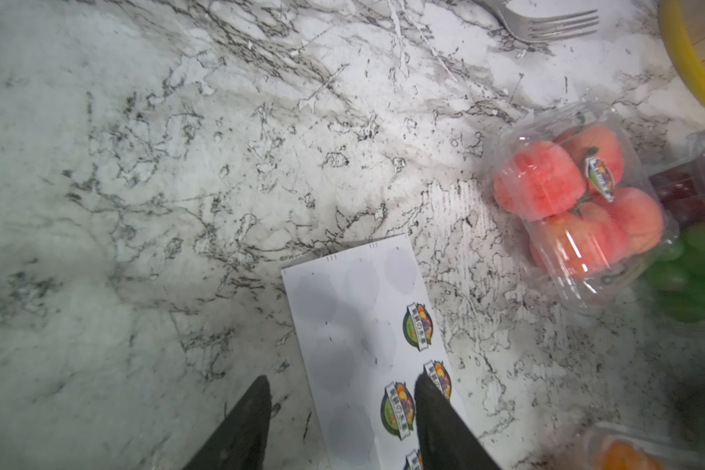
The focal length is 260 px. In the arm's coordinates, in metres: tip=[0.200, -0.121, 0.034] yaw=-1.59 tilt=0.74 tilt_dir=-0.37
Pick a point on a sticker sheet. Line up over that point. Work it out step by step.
Sticker sheet: pixel (360, 293)
Going straight down, the gripper lands at: (320, 370)
Offset right in the picture ≈ 0.019 m
Offset up in the picture ≈ 0.032 m
Picture right, in the arm's axes = (cos(yaw), sin(yaw)) = (cos(-1.59), sin(-1.59)) = (-0.019, -1.000)
Picture up, in the arm's axes = (-sin(yaw), cos(yaw)) = (1.000, -0.019)
Move = offset right * picture right + offset up * picture up = 0.019 * (-0.019, -1.000) + 0.032 * (1.000, -0.019) = (0.032, -0.020) m
Target = tip + move = (0.200, -0.121) + (0.032, -0.020) = (0.232, -0.141) m
Length of the move = sqrt(0.032^2 + (-0.020)^2) = 0.038 m
Lined up before moving (within 0.02 m)? 0.038 >= 0.02, so no
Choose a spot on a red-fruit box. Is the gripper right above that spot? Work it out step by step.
Red-fruit box: pixel (600, 121)
Going straight down, the gripper lands at: (320, 370)
Offset right in the picture ≈ 0.159 m
Offset up in the picture ≈ 0.126 m
Picture right, in the arm's axes = (cos(yaw), sin(yaw)) = (cos(-1.59), sin(-1.59)) = (-0.019, -1.000)
Picture up, in the arm's axes = (-sin(yaw), cos(yaw)) = (1.000, -0.019)
Move = offset right * picture right + offset up * picture up = 0.159 * (-0.019, -1.000) + 0.126 * (1.000, -0.019) = (0.123, -0.161) m
Target = tip + move = (0.200, -0.121) + (0.123, -0.161) = (0.323, -0.282) m
Length of the move = sqrt(0.123^2 + (-0.161)^2) = 0.203 m
Lined up (within 0.02 m)? 0.203 >= 0.02, so no
